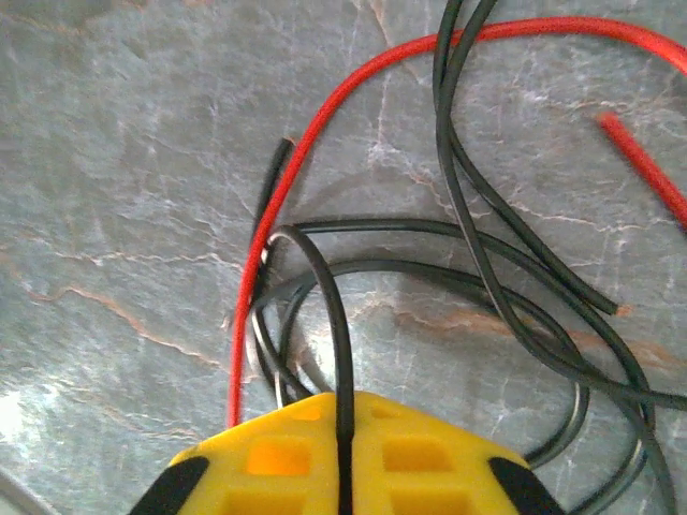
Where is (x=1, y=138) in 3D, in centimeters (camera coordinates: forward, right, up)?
(15.1, -12.6, 4.2)

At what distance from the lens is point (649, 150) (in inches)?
3.66

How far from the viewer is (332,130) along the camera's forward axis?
0.374ft

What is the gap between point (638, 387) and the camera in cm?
10.1

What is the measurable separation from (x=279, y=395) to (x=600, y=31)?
0.419ft

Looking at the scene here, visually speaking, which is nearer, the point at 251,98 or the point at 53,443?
the point at 251,98

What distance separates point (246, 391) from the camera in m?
0.139

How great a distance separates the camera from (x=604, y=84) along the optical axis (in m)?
0.093

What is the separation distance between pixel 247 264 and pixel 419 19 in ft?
0.266

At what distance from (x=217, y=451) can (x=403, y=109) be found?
0.087m

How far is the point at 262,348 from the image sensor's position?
0.432ft

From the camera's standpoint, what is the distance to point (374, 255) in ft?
0.384

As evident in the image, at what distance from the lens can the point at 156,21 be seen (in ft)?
0.406

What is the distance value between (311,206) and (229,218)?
1.09 inches

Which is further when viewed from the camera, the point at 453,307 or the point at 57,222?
the point at 57,222

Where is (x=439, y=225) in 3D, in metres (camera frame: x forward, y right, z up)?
(0.107, 0.023, 0.007)

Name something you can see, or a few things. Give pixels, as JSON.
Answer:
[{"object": "red cable", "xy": [238, 348]}, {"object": "black cable", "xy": [340, 343]}]

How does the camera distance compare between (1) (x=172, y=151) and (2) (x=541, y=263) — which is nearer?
(2) (x=541, y=263)
